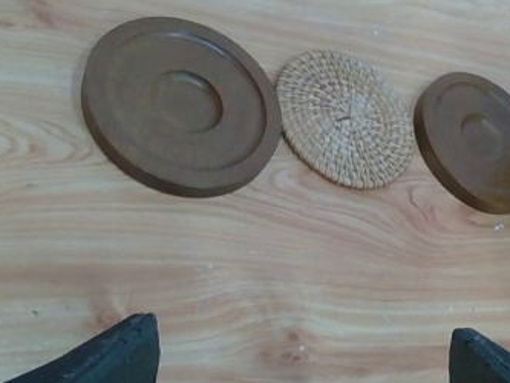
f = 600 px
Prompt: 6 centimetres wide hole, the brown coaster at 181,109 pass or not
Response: No.

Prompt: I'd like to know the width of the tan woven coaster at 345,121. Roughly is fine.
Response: Around 10 centimetres.

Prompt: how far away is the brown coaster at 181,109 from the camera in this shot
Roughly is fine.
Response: Around 33 centimetres.

